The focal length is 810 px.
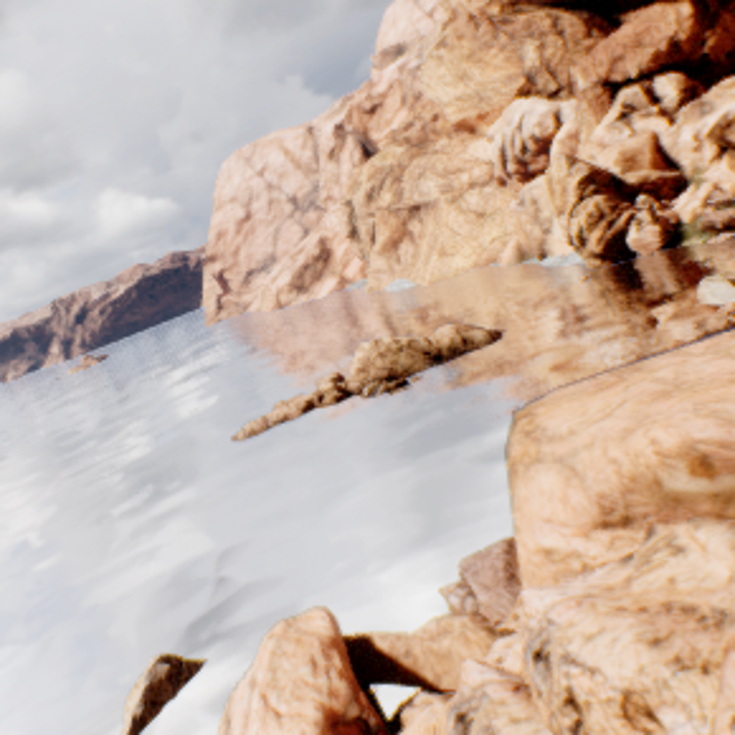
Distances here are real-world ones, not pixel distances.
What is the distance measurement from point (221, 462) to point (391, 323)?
28865 millimetres

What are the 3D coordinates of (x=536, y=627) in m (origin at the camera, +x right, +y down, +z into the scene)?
(1.47, 2.44, 8.47)

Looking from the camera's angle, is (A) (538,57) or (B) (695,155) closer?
(B) (695,155)

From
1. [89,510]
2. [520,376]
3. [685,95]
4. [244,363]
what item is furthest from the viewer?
[244,363]

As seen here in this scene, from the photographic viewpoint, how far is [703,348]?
10169 millimetres

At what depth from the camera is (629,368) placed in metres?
10.6

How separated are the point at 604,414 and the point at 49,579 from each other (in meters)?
32.8

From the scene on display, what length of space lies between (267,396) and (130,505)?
1778cm

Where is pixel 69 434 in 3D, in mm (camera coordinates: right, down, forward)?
(-29119, 6602, 75213)

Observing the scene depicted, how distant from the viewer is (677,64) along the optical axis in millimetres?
68001

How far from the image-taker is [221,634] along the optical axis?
1006 inches

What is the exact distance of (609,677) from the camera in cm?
726

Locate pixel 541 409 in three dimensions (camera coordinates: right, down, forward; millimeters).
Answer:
(1960, 469, 10614)

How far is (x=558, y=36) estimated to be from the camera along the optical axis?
253 feet

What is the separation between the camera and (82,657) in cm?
2699

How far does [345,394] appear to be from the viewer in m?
50.2

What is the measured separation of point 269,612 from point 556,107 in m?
63.6

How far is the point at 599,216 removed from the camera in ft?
199

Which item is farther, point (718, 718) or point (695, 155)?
point (695, 155)

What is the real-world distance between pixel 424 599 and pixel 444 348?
27.7m

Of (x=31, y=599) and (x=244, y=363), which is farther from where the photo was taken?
(x=244, y=363)

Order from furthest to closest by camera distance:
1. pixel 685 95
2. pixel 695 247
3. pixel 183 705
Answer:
pixel 685 95, pixel 695 247, pixel 183 705

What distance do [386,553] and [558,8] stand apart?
6377 cm
